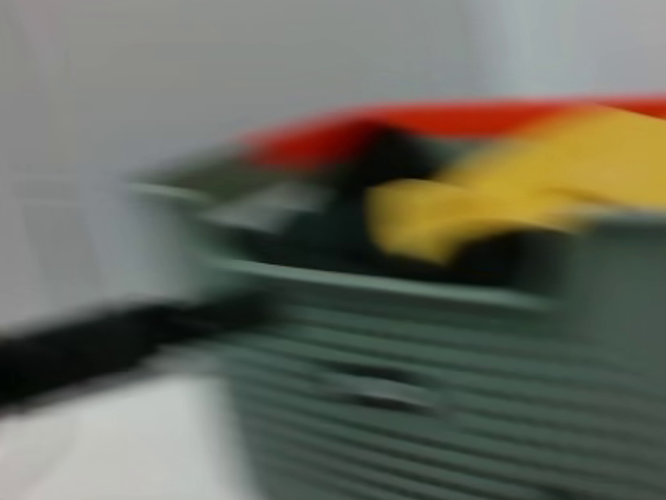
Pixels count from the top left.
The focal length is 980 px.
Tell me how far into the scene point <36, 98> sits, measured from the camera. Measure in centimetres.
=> 72.2
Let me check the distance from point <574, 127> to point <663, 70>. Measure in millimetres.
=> 185
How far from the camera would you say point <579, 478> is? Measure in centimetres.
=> 40.3
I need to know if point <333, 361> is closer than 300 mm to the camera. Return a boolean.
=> false
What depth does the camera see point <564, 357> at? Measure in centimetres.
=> 38.2
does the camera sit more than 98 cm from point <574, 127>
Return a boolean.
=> false
